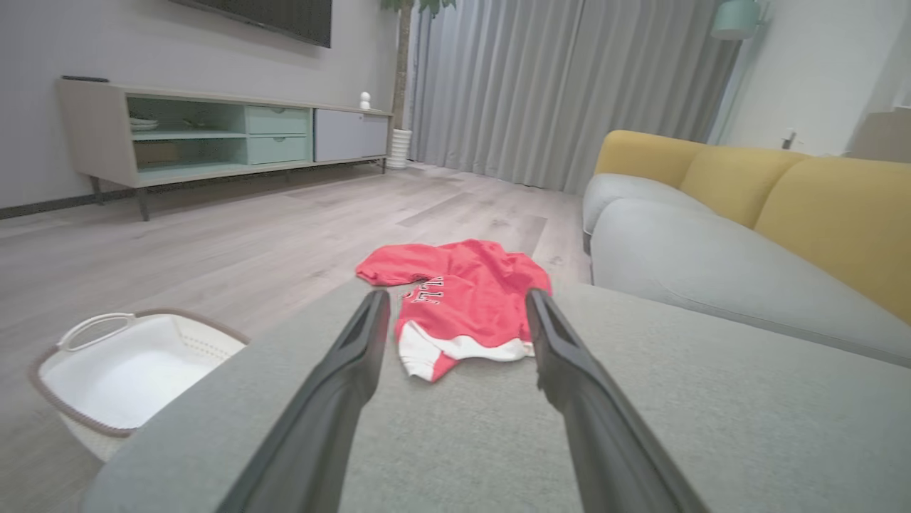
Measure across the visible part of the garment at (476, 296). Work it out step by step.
Real span: about 16.4 cm
Edges: (399, 316), (548, 278)
Span in the image = sqrt((548 - 399)^2 + (316 - 278)^2) = 154 px
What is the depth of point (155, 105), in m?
1.512
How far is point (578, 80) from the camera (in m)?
3.274
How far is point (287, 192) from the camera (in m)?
2.081
